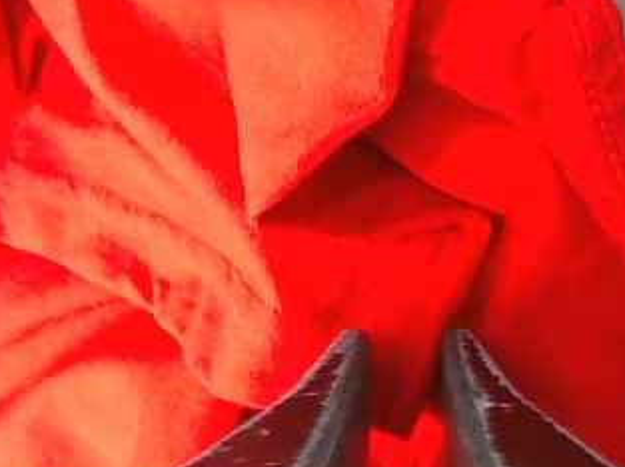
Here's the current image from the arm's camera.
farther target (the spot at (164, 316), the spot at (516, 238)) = spot at (164, 316)
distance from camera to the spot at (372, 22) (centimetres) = 12.4
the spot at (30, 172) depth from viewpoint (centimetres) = 20.0
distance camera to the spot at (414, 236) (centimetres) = 14.2
